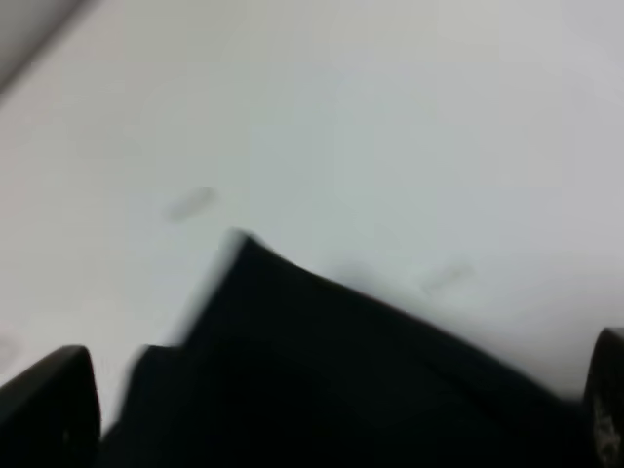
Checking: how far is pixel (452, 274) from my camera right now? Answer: It's 291 millimeters away.
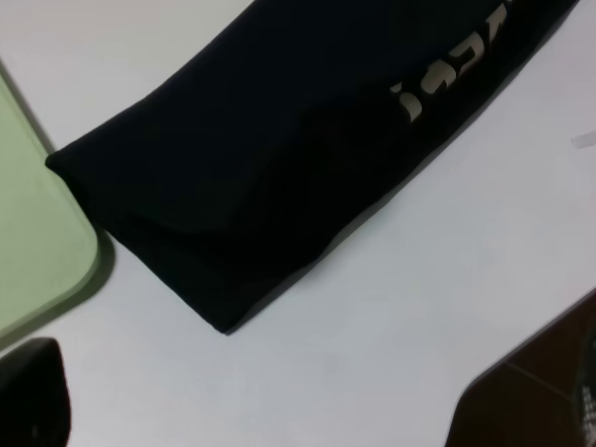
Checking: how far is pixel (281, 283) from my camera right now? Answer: It's 390 millimeters away.
